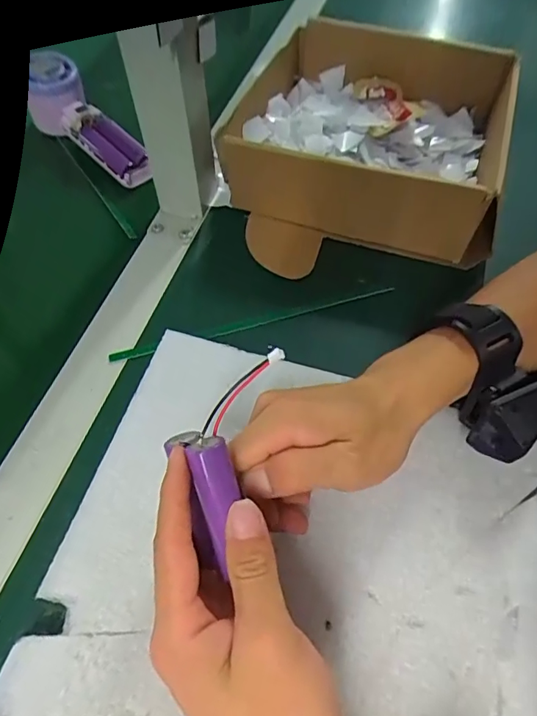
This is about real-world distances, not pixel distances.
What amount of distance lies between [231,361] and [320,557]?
135mm

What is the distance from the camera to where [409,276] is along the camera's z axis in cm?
37.1

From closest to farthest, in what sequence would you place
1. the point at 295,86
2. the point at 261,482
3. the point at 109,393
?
the point at 261,482 → the point at 109,393 → the point at 295,86

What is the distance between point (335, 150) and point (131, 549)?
0.355m

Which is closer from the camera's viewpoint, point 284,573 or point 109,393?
point 284,573

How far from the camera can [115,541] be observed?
259mm

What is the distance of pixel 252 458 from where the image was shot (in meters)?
0.222

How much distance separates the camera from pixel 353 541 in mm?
261

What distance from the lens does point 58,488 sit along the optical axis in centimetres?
28.7

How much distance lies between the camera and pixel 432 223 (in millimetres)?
351

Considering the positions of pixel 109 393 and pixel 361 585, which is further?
pixel 109 393

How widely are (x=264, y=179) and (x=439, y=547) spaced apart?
0.937ft

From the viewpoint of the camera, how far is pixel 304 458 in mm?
215

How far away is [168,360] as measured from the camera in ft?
1.039

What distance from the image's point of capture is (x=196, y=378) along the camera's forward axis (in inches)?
12.30

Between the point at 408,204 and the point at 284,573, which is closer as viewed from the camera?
the point at 284,573

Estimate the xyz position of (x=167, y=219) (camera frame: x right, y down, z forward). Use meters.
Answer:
(-0.088, -0.120, 0.404)

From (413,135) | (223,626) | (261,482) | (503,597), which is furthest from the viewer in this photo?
(413,135)

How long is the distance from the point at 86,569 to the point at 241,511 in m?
0.112

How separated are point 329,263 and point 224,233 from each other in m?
0.094

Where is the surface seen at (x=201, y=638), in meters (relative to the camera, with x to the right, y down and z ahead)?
(-0.026, 0.109, 0.180)

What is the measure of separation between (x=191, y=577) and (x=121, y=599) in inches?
3.17

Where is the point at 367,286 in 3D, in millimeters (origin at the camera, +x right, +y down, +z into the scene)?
(78, -56, 367)
